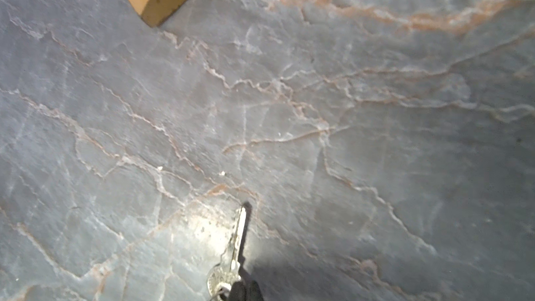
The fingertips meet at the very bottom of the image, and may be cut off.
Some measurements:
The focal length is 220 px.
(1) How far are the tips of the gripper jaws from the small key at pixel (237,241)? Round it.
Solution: I'd put it at 0.02 m.
